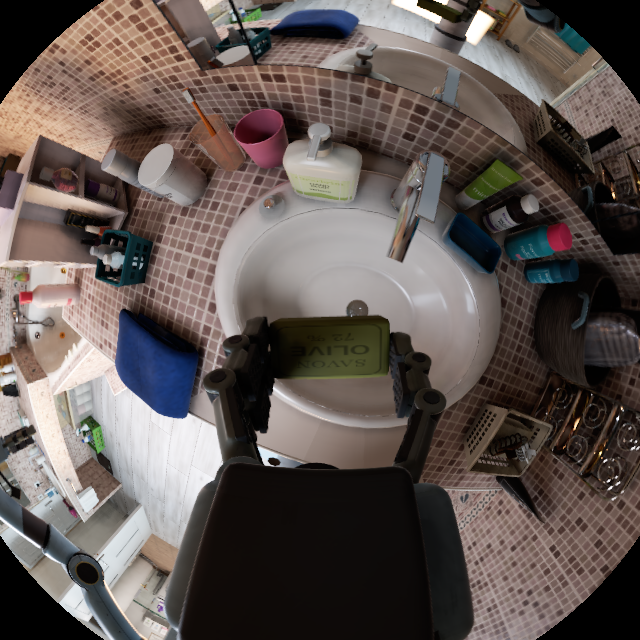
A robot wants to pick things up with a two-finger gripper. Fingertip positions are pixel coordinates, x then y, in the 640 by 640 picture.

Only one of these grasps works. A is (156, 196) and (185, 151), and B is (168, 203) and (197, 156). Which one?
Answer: A

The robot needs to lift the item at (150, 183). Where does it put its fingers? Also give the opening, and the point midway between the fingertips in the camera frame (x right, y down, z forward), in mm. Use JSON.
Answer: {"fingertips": [[150, 192], [181, 149]], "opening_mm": 90, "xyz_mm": [-261, -252, 275]}

